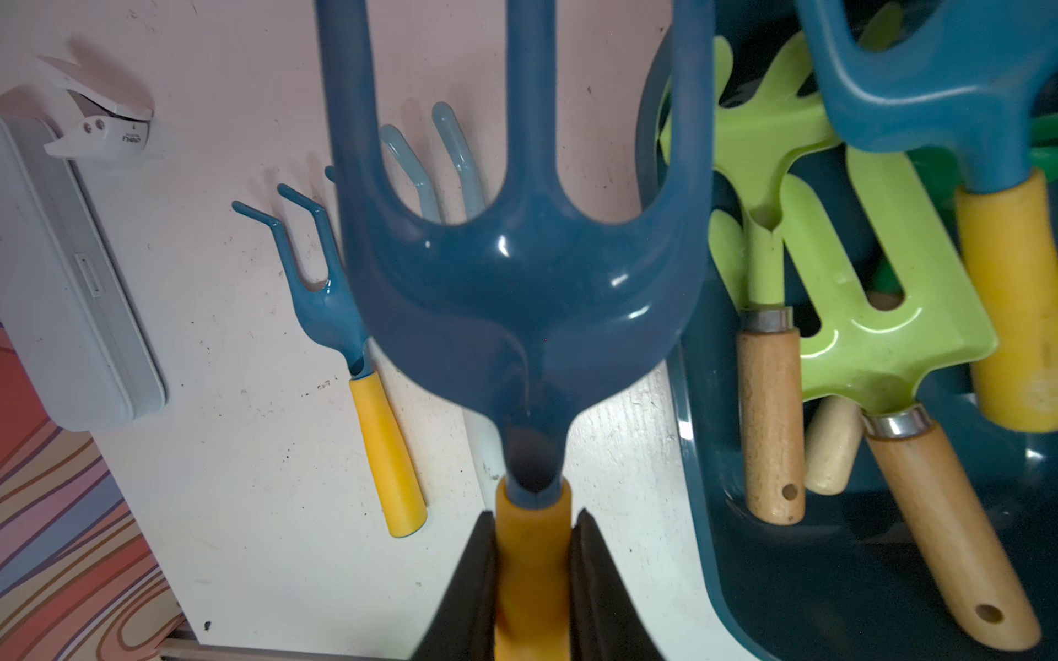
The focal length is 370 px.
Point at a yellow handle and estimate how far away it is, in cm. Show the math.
Pixel: (383, 442)
Endpoints: (363, 378), (411, 532)
Span in the image = √((411 - 363)² + (532 - 378)²) = 161 px
Physical span ≈ 9.8 cm
Distance = focal length · physical span / span in the image = 370 · 9.8 / 161 = 22.5 cm
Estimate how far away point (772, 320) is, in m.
0.148
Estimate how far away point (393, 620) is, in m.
0.294
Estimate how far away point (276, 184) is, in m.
0.220
